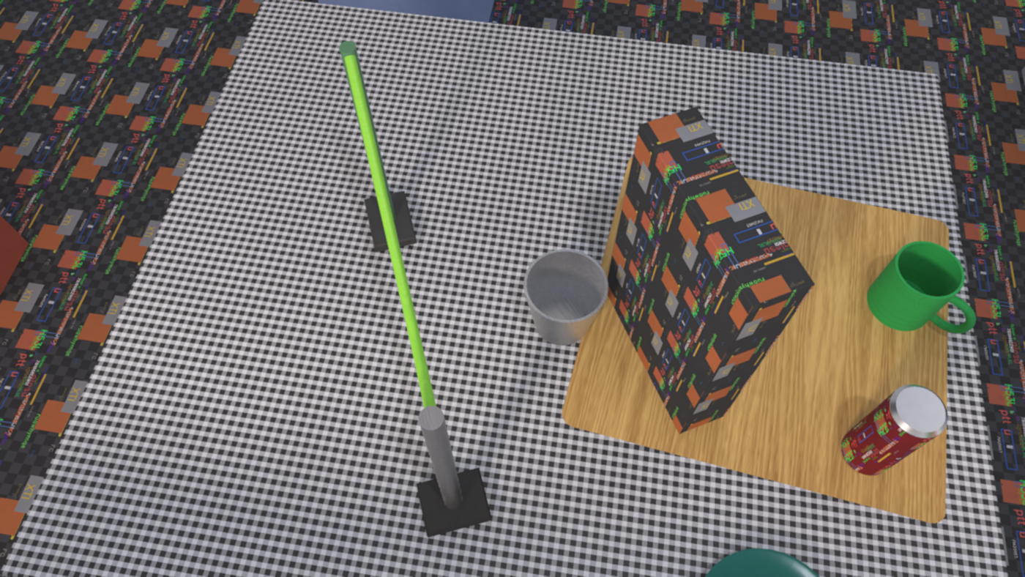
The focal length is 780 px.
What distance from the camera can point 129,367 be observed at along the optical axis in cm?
89.4

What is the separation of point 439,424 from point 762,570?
1.313 feet

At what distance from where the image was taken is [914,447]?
741 mm

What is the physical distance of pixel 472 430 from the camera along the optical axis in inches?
33.75

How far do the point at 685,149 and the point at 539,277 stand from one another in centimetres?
27.1

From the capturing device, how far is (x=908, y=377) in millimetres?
887

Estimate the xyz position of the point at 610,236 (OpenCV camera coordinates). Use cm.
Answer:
(12.4, -6.6, 98.1)

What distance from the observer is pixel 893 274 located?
2.853 ft

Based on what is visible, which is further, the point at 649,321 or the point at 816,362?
the point at 816,362

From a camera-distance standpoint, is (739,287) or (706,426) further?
(706,426)

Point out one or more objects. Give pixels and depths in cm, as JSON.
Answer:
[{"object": "box", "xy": [698, 270], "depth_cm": 66.3}, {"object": "cup", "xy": [564, 294], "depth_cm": 92.8}]

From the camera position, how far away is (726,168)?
0.657 meters

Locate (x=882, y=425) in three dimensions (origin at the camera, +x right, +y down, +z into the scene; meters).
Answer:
(0.356, 0.131, 0.748)

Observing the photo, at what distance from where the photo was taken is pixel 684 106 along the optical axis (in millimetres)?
1086

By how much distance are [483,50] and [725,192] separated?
60.4 cm

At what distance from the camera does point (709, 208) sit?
2.088 feet

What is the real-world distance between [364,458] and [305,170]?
1.333 ft

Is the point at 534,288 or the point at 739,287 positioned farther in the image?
the point at 534,288
